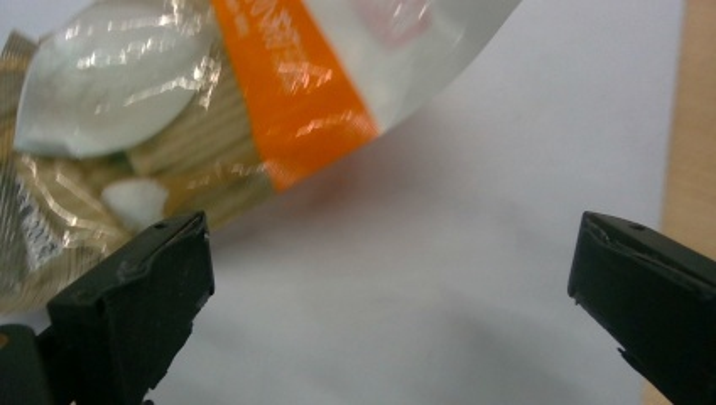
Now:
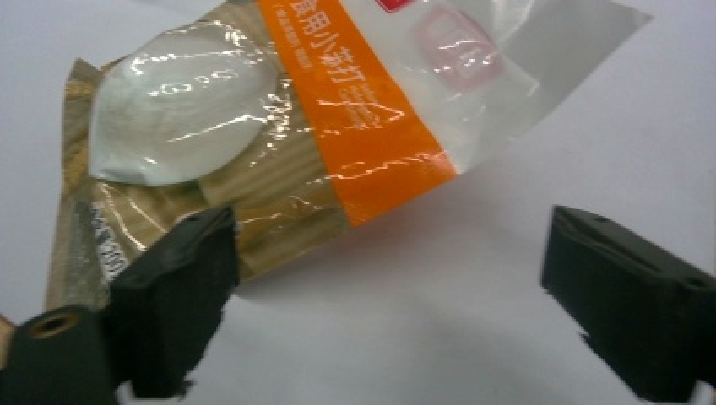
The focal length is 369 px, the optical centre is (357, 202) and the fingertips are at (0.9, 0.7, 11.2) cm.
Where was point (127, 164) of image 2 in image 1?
[52, 136]
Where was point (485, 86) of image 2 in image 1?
[413, 42]
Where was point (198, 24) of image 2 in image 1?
out of view
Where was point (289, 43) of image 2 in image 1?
[229, 10]
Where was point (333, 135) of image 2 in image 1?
[263, 100]
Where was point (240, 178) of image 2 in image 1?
[169, 147]
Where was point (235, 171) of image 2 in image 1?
[164, 140]
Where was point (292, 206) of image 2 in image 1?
[218, 174]
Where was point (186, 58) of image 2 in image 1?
[119, 27]
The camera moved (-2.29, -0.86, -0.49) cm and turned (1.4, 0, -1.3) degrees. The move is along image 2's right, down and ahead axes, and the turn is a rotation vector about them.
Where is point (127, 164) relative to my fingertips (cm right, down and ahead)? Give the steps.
Same point in image 1: (52, 136)
Lens distortion: small
Corrected for the turn = (52, 136) rotated by (-1.4, 0, 1.3) degrees = (55, 138)
Disparity in x = 55 - 127 = -72 px
Pixels from centre = 55 - 357 = -302 px
Depth = (focal length · move right - pixels from centre · move ahead) / disparity = (369 · (-2.29) - (-302) · (-0.49)) / (-72) = (-845.01 - 147.98) / (-72) = -992.99 / (-72) = 13.8 cm
Right of the camera = (x - centre x) · depth / focal length = (127 - 357) · 13.8 / 369 = -8.6 cm
Down from the camera = (y - centre y) · depth / focal length = (164 - 202) · 13.8 / 369 = -1.4 cm
Offset = (right, down, depth) - fingertips = (-8.6, -1.4, 13.8) - (0.9, 0.7, 11.2) = (-9.5, -2.1, 2.6) cm
Between the fingers? no
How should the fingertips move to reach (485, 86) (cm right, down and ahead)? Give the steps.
Same point in image 1: (413, 42)
Lens distortion: small
Corrected for the turn = (413, 42) rotated by (-1.4, 0, 1.3) degrees = (416, 54)
Disparity in x = 416 - 485 = -69 px
Pixels from centre = 416 - 357 = 59 px
Depth = (focal length · move right - pixels from centre · move ahead) / disparity = (369 · (-2.29) - 59 · (-0.49)) / (-69) = (-845.01 - (-28.91)) / (-69) = -816.1 / (-69) = 11.8 cm
Right of the camera = (x - centre x) · depth / focal length = (485 - 357) · 11.8 / 369 = 4.1 cm
Down from the camera = (y - centre y) · depth / focal length = (86 - 202) · 11.8 / 369 = -3.7 cm
Offset = (right, down, depth) - fingertips = (4.1, -3.7, 11.8) - (0.9, 0.7, 11.2) = (3.2, -4.4, 0.6) cm
Between the fingers? no
